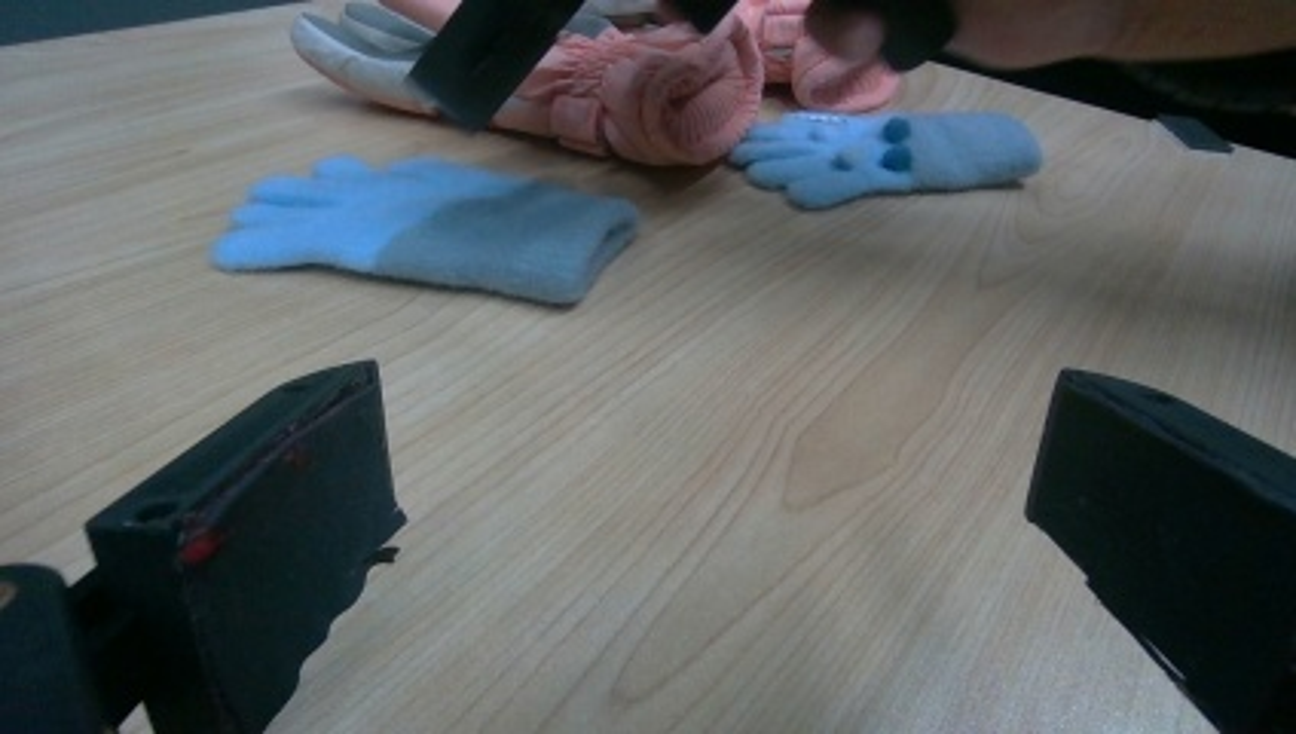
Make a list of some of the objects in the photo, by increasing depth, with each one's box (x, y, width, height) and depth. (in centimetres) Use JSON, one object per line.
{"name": "light blue glove", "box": [211, 156, 428, 150], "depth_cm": 21.8}
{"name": "pink glove", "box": [382, 0, 382, 165], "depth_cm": 25.2}
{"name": "light blue glove", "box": [731, 113, 311, 95], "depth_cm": 28.5}
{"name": "pink glove", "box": [737, 0, 162, 113], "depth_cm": 32.2}

